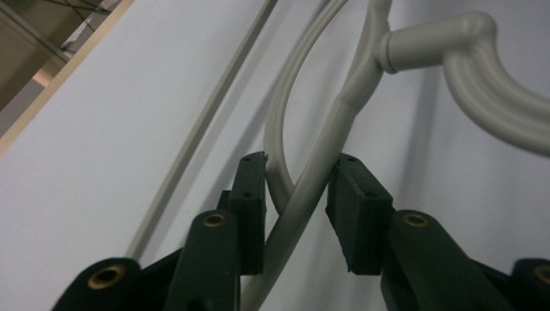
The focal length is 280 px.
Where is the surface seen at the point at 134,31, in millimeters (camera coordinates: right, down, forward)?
(-166, -146, 330)

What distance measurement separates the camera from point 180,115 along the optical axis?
0.734 feet

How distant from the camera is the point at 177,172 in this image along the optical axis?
7.66 inches

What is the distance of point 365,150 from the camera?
6.07 inches

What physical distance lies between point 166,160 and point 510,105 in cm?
19.4

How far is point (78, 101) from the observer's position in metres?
0.29

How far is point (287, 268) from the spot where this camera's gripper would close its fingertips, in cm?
5.4

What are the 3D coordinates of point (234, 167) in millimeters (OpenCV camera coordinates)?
(-26, 8, 179)

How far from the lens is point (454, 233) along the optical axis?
0.12 m

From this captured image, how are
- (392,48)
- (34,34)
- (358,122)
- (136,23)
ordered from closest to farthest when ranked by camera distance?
(392,48), (358,122), (136,23), (34,34)

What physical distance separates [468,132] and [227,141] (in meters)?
0.14

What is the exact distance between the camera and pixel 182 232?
0.17 m

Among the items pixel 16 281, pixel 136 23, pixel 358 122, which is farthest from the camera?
pixel 136 23

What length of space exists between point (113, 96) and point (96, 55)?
103 millimetres

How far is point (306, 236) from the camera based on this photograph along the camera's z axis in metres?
0.14

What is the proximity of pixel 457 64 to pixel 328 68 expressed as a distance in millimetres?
126

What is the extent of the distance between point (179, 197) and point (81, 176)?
0.11 meters

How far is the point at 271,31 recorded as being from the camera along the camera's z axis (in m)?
0.24

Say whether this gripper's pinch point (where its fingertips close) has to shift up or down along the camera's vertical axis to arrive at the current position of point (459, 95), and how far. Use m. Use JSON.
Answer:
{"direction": "up", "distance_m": 0.023}

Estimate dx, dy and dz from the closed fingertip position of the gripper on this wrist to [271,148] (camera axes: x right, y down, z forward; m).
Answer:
(-0.011, -0.010, 0.003)

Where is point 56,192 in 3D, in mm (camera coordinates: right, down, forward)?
(-181, 31, 231)

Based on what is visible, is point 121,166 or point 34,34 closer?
point 121,166

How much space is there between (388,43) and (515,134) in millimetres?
43

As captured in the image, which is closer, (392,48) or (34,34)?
(392,48)

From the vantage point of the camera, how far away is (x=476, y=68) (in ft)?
0.23

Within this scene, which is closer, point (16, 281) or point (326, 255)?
point (326, 255)

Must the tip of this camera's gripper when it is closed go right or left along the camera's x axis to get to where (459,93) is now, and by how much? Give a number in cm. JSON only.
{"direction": "right", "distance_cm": 3.9}
